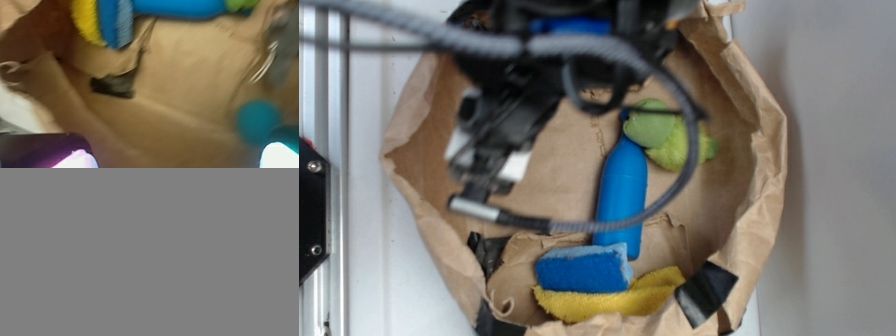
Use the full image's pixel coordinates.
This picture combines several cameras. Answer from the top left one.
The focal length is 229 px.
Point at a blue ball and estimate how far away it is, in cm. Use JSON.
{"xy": [258, 120], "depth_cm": 19.2}
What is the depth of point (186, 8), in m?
0.197
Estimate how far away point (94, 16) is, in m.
0.196
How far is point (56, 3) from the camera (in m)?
0.218
